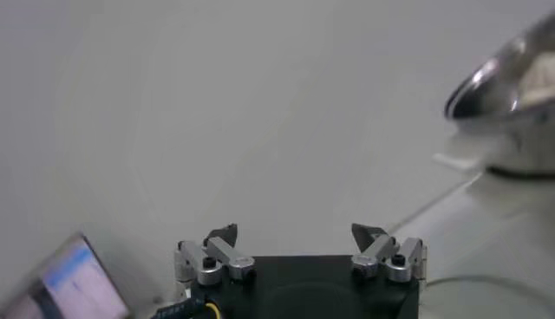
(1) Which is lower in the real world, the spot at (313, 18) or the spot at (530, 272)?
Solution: spot at (530, 272)
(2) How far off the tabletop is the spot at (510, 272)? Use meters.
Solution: 0.000
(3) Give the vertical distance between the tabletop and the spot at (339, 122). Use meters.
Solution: 0.270
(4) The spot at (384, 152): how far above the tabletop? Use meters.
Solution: 0.156
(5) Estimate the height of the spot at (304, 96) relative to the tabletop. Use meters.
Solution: 0.362
